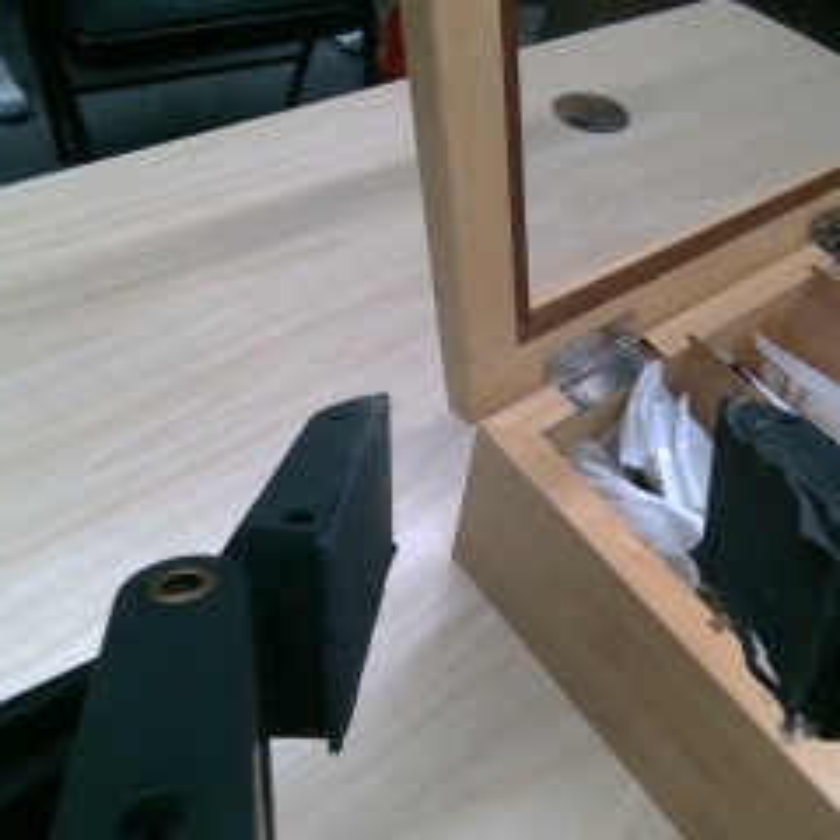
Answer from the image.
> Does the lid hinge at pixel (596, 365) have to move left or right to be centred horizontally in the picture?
Left
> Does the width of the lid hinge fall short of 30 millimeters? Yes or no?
Yes
